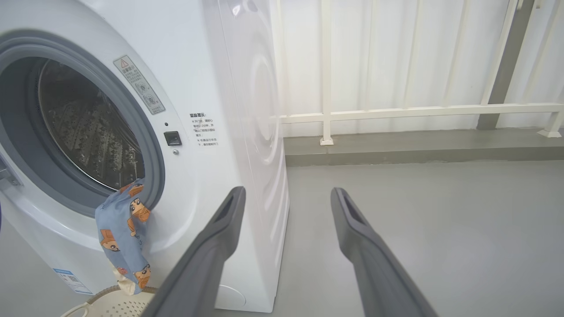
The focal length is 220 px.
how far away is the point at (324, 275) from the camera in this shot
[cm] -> Close to 60 cm.
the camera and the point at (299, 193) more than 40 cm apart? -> yes
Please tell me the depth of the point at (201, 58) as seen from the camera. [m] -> 0.24 m or so.
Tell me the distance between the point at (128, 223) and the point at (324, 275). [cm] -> I'd say 49 cm.
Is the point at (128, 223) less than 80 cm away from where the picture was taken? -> yes
